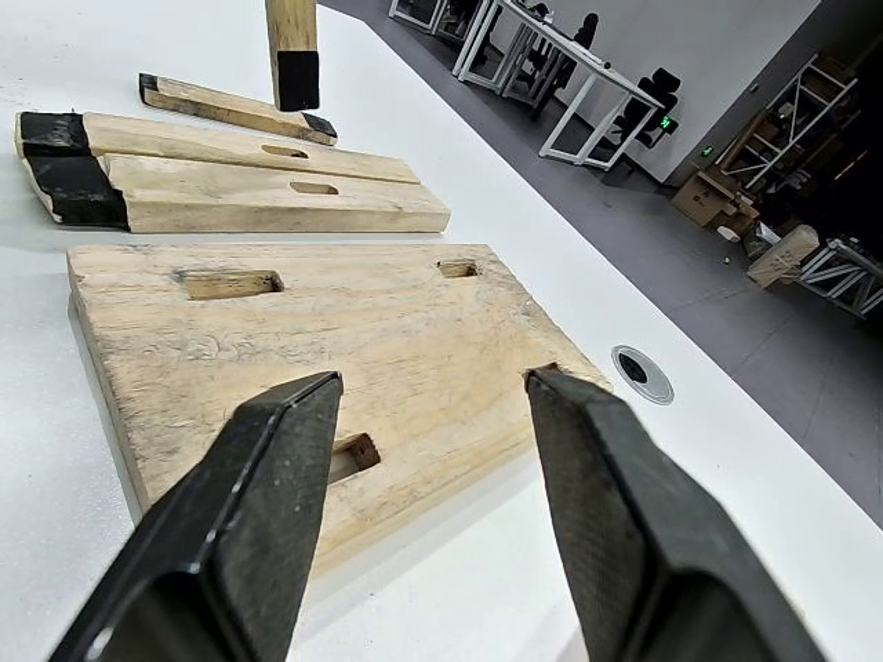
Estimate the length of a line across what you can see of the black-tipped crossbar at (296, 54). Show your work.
Physical span: about 2.5 cm
Endpoints: (270, 56), (317, 54)
Span in pixels = sqrt((317 - 270)^2 + (56 - 54)^2) = 47 px
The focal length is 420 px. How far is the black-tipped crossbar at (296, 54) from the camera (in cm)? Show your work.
Distance from the camera = focal length * physical span / span in pixels = 420 * 2.5 / 47 = 22.3 cm
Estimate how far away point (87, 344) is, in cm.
16.1
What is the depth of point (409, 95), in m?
0.543
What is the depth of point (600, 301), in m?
0.397
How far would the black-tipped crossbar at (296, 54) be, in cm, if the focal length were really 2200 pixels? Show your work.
Distance from the camera = focal length * physical span / span in pixels = 2200 * 2.5 / 47 = 117.0 cm
